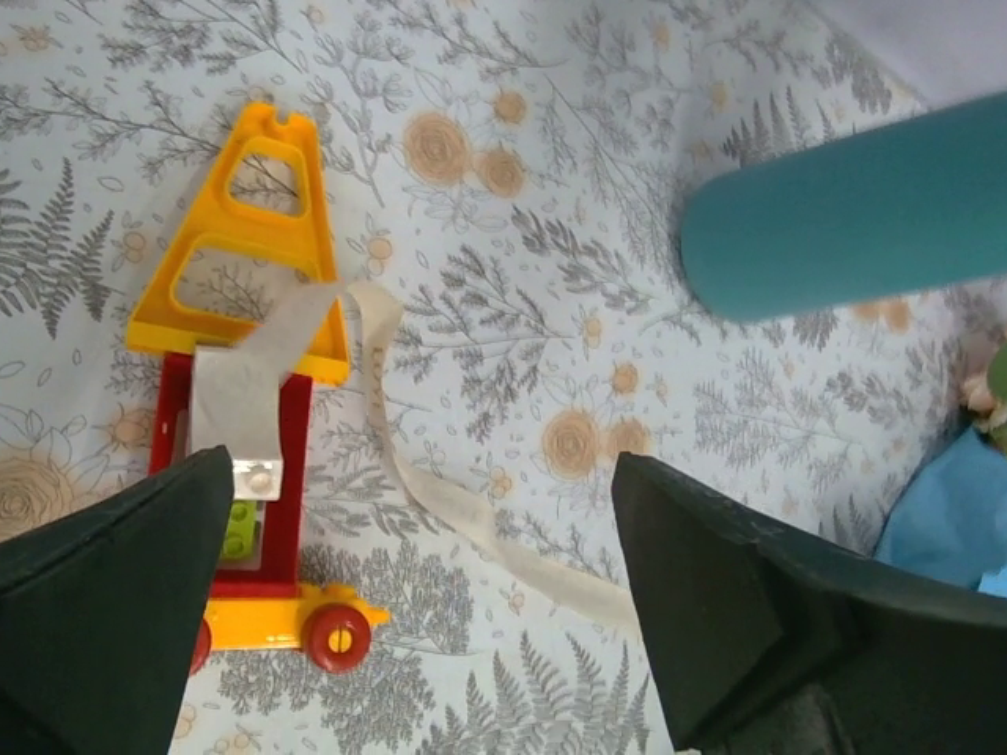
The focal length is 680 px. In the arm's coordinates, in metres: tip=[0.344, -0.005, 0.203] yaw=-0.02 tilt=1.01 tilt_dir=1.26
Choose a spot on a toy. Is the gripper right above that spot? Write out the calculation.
Toy: pixel (269, 612)
Spot straight below the gripper: (275, 452)
Gap right in the image ≈ -0.004 m
Gap up in the image ≈ -0.065 m
Image right, in the arm's axes = (cos(yaw), sin(yaw)) = (cos(-0.02), sin(-0.02)) = (1.000, -0.020)
Image up, in the arm's axes = (-sin(yaw), cos(yaw)) = (0.020, 1.000)
Move = gap right × image right + gap up × image up = -0.004 × (1.000, -0.020) + (-0.065) × (0.020, 1.000) = (-0.005, -0.065) m
Goal = tip + move = (0.344, -0.005) + (-0.005, -0.065) = (0.339, -0.070) m
Distance to move = √((-0.005)² + (-0.065)²) = 0.065 m
Lined up (within 0.02 m)? 0.065 ≥ 0.02, so no
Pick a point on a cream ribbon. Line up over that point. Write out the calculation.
Cream ribbon: pixel (274, 346)
Spot straight below the gripper: (275, 452)
Gap right in the image ≈ -0.007 m
Gap up in the image ≈ 0.043 m
Image right, in the arm's axes = (cos(yaw), sin(yaw)) = (cos(-0.02), sin(-0.02)) = (1.000, -0.020)
Image up, in the arm's axes = (-sin(yaw), cos(yaw)) = (0.020, 1.000)
Move = gap right × image right + gap up × image up = -0.007 × (1.000, -0.020) + 0.043 × (0.020, 1.000) = (-0.006, 0.043) m
Goal = tip + move = (0.344, -0.005) + (-0.006, 0.043) = (0.338, 0.038) m
Distance to move = √((-0.006)² + 0.043²) = 0.043 m
Lined up before the move (within 0.02 m)? 0.043 ≥ 0.02, so no
